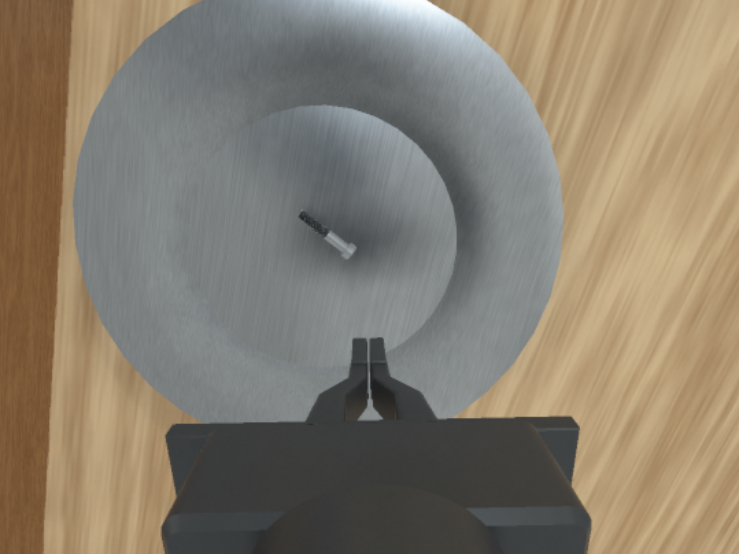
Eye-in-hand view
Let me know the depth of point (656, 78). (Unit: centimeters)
21.9 centimeters or so.
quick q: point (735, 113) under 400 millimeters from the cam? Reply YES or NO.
YES.
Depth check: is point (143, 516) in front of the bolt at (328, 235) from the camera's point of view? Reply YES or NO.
NO.
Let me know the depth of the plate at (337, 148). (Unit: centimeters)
The camera is 21.8 centimeters from the plate at (337, 148).
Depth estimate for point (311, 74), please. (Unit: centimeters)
Looks like 20.3 centimeters.
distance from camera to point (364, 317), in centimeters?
It's about 24.9 centimeters away.
